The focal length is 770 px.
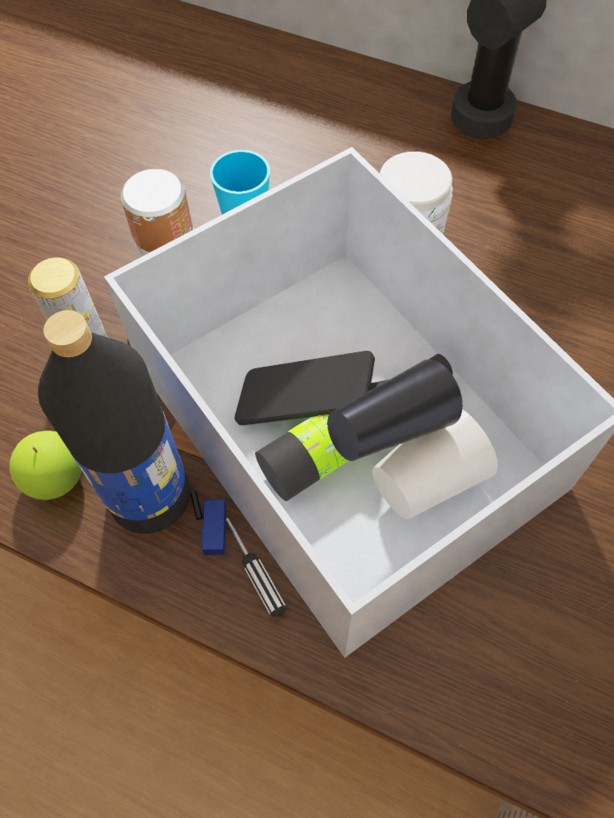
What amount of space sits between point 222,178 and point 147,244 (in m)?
0.12

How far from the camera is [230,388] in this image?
0.88 meters

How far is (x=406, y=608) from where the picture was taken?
736 mm

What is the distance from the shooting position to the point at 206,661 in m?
1.51

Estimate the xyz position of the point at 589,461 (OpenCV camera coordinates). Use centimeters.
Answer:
(27.3, 5.1, 74.1)

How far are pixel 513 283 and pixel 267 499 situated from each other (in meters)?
0.48

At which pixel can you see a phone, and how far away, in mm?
(304, 387), 823 mm

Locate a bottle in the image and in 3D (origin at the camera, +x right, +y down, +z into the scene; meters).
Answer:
(113, 424), at (-0.150, 0.012, 0.594)

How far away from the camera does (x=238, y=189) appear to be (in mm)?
954

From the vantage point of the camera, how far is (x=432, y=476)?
0.74 metres

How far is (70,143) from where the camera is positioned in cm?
107.2

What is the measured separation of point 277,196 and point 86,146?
0.41m

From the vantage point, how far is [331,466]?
0.79m

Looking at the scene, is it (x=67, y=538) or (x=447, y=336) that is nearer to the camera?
(x=67, y=538)

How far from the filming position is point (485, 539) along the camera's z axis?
0.71 m

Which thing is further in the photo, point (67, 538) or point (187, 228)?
point (187, 228)

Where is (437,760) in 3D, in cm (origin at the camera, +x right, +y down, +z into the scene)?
(11.8, 31.7, 69.1)

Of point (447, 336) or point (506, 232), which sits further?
point (506, 232)

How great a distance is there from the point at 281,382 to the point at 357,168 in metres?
0.24
